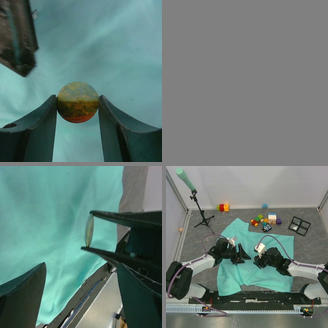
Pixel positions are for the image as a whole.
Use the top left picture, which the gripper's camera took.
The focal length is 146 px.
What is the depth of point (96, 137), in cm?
19.8
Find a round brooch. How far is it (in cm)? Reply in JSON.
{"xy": [77, 101], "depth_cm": 13.7}
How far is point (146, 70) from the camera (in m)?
0.209
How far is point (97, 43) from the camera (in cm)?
21.9
